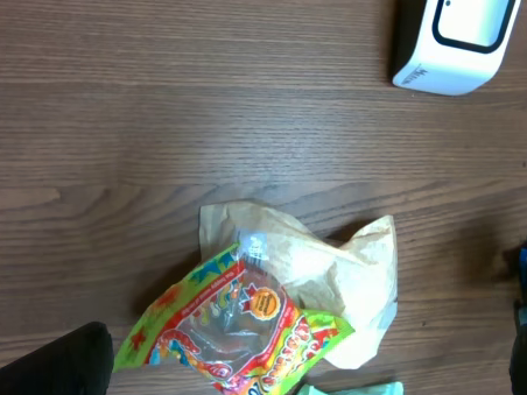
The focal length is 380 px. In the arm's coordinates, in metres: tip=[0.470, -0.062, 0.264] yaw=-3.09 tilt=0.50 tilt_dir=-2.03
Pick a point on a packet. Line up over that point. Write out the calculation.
Packet: pixel (225, 324)
Where the gripper would land: (236, 248)
Error right in the image ~ -0.008 m
Error up in the image ~ -0.060 m
Image right, in the arm's axes = (cos(yaw), sin(yaw)) = (cos(-3.09), sin(-3.09)) = (-0.999, -0.052)
Image up, in the arm's axes = (-sin(yaw), cos(yaw)) = (0.052, -0.999)
Move = error right * image right + error up * image up = -0.008 * (-0.999, -0.052) + (-0.060) * (0.052, -0.999) = (0.005, 0.060) m
Target = tip + move = (0.470, -0.062) + (0.005, 0.060) = (0.475, -0.002) m
Distance to move = sqrt(0.005**2 + 0.060**2) = 0.060 m
Lined up already (within 0.02 m)? 0.060 >= 0.02, so no
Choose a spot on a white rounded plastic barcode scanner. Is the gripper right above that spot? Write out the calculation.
White rounded plastic barcode scanner: pixel (452, 33)
Where the gripper would land: (236, 248)
Error right in the image ~ 0.186 m
Error up in the image ~ 0.183 m
Image right, in the arm's axes = (cos(yaw), sin(yaw)) = (cos(-3.09), sin(-3.09)) = (-0.999, -0.052)
Image up, in the arm's axes = (-sin(yaw), cos(yaw)) = (0.052, -0.999)
Move = error right * image right + error up * image up = 0.186 * (-0.999, -0.052) + 0.183 * (0.052, -0.999) = (-0.176, -0.192) m
Target = tip + move = (0.470, -0.062) + (-0.176, -0.192) = (0.294, -0.254) m
Distance to move = sqrt((-0.176)**2 + (-0.192)**2) = 0.260 m
Lined up (within 0.02 m)? 0.260 >= 0.02, so no
